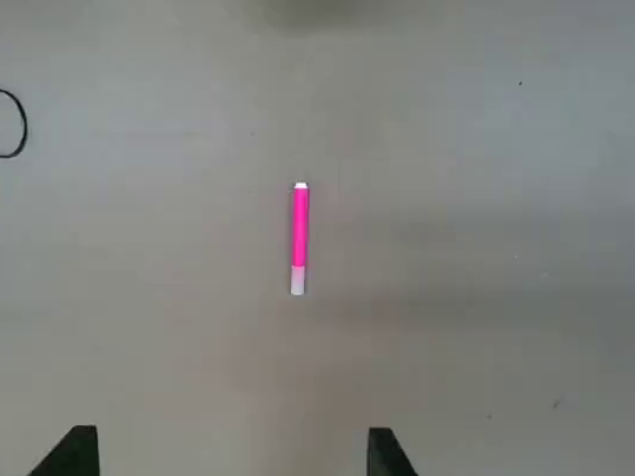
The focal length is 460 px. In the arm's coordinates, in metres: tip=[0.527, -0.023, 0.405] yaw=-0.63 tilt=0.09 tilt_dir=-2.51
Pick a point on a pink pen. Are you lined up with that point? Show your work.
Pink pen: pixel (301, 187)
Spot straight below the gripper: (268, 254)
Gap right in the image ≈ 0.037 m
Gap up in the image ≈ 0.079 m
Image right, in the arm's axes = (cos(yaw), sin(yaw)) = (cos(-0.63), sin(-0.63)) = (0.808, -0.589)
Image up, in the arm's axes = (-sin(yaw), cos(yaw)) = (0.589, 0.808)
Move = gap right · image right + gap up · image up = 0.037 · (0.808, -0.589) + 0.079 · (0.589, 0.808) = (0.076, 0.042) m
Goal = tip + move = (0.527, -0.023) + (0.076, 0.042) = (0.603, 0.019) m
Distance to move = √(0.076² + 0.042²) = 0.087 m
Lined up (within 0.02 m)? 0.087 ≥ 0.02, so no
